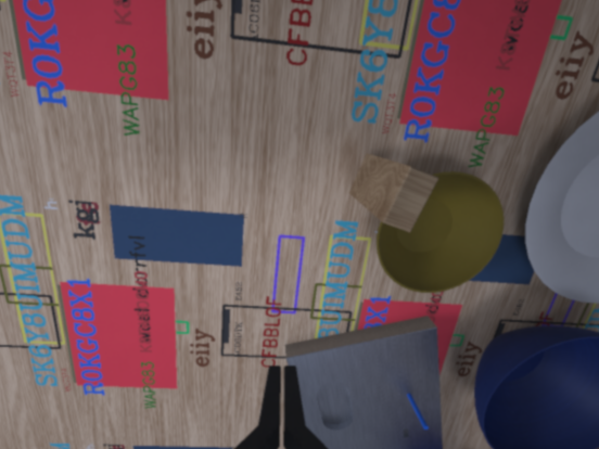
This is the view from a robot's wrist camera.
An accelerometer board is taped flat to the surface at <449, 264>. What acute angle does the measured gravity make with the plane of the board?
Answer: Roughly 46 degrees.
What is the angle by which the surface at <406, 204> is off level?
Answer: Roughly 0 degrees.
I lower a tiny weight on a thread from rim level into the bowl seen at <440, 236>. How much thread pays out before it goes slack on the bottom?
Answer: Roughly 1.0 in.
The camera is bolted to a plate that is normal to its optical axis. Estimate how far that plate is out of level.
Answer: Roughly 18 degrees.
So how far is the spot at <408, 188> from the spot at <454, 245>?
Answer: Roughly 4.8 in.
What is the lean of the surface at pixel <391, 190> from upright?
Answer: Roughly 0 degrees.
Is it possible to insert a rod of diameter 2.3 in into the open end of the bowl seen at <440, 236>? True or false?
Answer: True.
